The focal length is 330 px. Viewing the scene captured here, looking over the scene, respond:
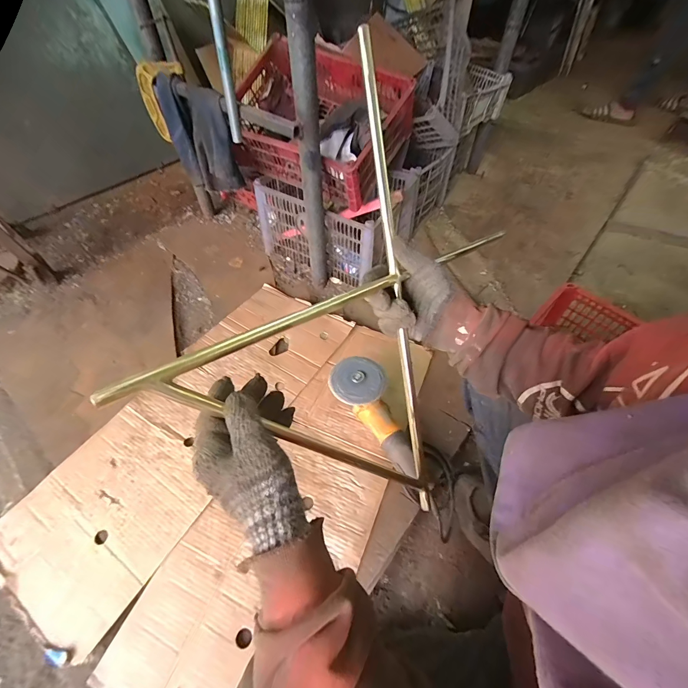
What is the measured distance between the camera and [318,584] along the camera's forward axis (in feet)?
0.881

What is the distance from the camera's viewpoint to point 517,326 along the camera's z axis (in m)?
0.432

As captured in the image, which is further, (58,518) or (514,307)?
(514,307)

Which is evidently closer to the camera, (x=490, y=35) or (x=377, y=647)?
(x=377, y=647)

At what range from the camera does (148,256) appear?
1.101 m

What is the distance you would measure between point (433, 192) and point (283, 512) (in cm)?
113.2

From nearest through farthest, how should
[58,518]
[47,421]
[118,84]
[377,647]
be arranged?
1. [377,647]
2. [58,518]
3. [47,421]
4. [118,84]

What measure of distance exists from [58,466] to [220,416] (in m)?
0.639

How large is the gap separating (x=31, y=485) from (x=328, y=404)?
2.095 feet

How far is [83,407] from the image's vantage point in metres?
0.780

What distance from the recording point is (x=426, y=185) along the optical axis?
42.25 inches

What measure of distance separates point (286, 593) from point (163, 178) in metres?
1.559

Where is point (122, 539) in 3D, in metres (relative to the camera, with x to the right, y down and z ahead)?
(-0.414, 0.367, 0.623)

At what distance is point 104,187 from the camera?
1.315 metres

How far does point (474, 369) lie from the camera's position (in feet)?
1.455

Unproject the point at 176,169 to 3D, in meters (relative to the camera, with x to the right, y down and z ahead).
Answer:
(-0.692, -0.722, 1.375)

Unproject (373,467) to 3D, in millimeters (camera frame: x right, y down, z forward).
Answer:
(41, 169, 454)

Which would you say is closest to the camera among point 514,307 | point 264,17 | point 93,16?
point 514,307

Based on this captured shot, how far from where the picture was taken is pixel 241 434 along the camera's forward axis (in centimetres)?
29.7

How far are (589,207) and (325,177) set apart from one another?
1034mm

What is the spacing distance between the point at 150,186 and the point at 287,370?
3.454 ft

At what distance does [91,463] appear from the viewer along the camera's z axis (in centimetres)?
70.4

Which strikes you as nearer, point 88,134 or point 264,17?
point 88,134
